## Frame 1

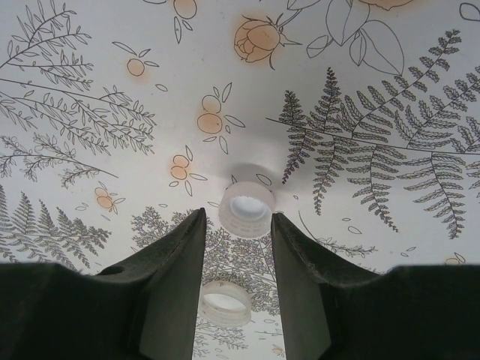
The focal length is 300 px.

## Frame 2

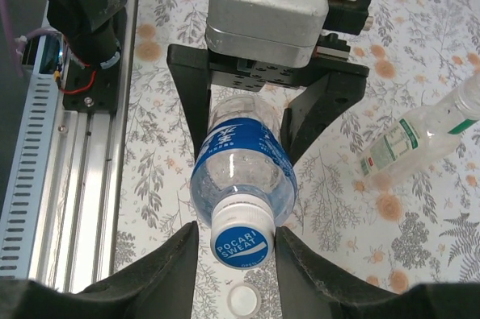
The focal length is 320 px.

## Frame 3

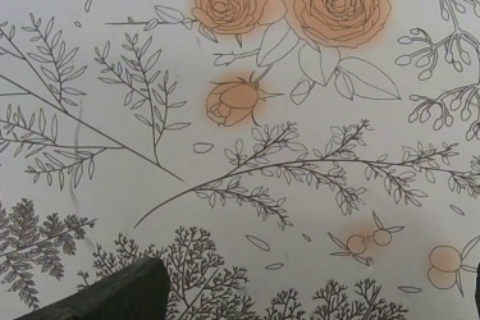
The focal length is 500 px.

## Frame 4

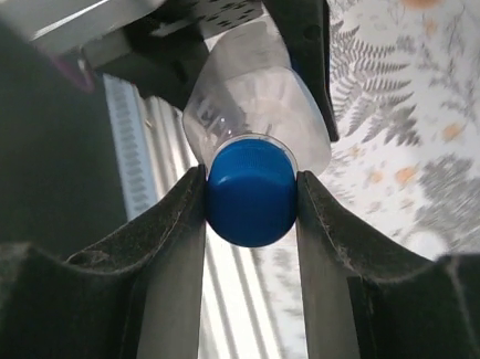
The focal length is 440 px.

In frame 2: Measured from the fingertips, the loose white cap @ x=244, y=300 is ten inches away.
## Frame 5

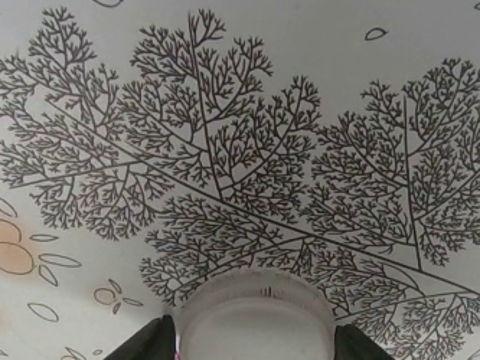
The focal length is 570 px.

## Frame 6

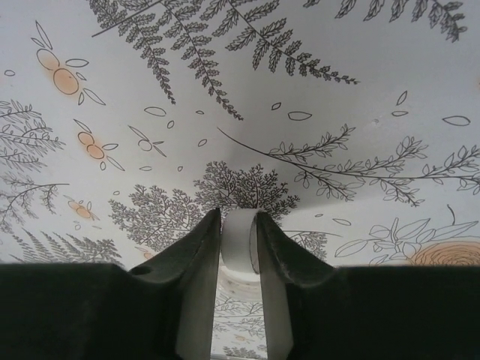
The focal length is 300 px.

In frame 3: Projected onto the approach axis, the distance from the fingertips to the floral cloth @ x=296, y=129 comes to two inches.
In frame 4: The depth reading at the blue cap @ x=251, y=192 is five inches.
